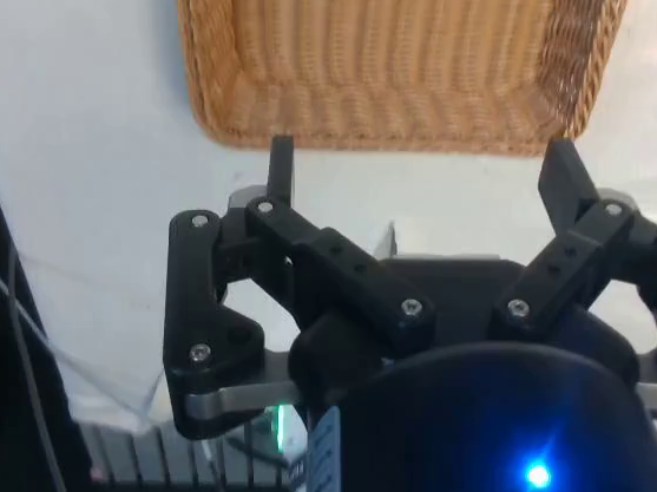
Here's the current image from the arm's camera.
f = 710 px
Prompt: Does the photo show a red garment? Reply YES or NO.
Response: NO

